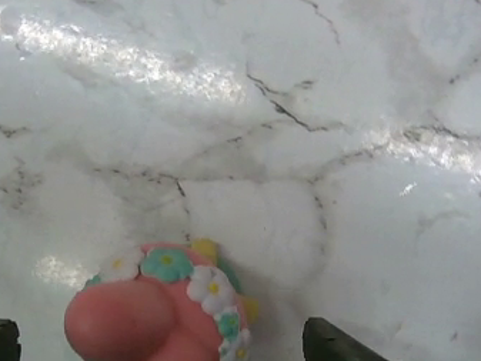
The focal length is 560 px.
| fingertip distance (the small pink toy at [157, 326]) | 1.4 in |
